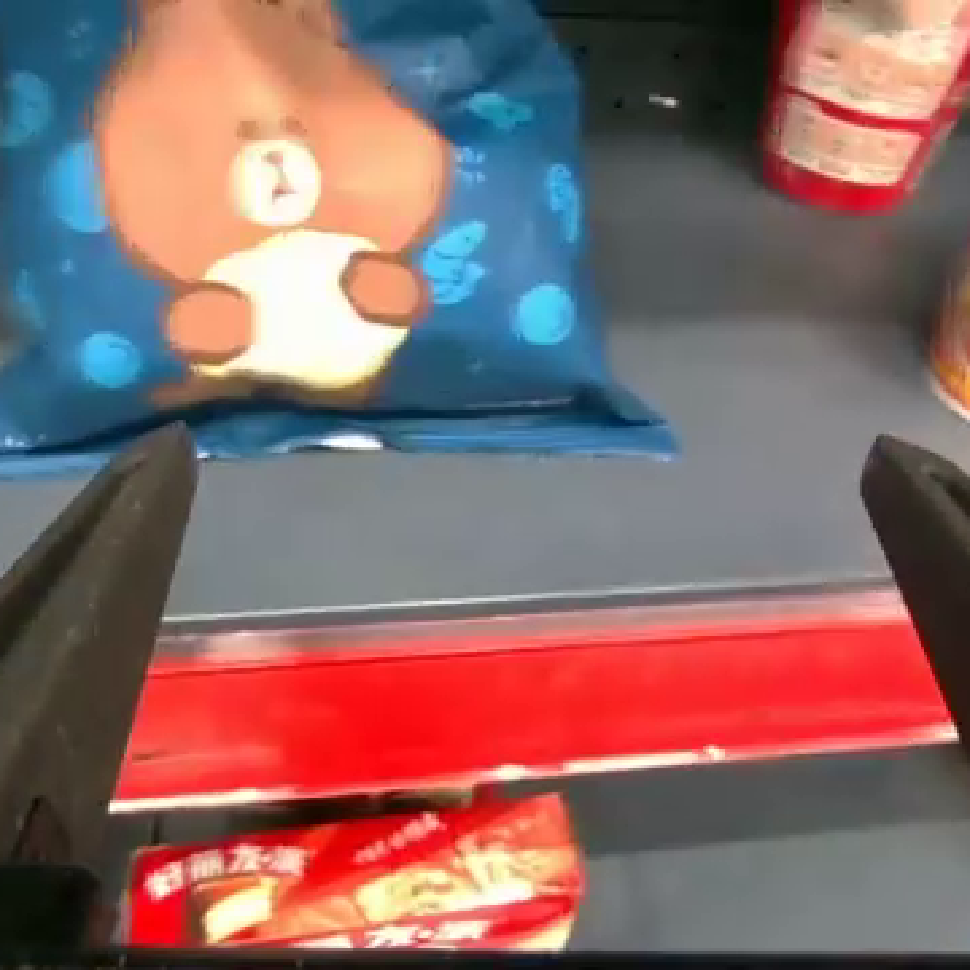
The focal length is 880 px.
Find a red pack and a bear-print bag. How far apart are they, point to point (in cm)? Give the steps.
Red pack: pixel (427, 879), depth ≈ 49.1 cm
Bear-print bag: pixel (281, 233), depth ≈ 23.1 cm
Difference across the image ≈ 28.8 cm
Depth difference = 49.1 − 23.1 = 26.0 cm
Straight-line distance = √(difference across the image² + depth difference²) = √(28.8² + 26.0²) = 38.8 cm
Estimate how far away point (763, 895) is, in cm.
61.1
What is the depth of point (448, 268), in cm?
25.0
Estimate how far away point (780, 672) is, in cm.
24.3
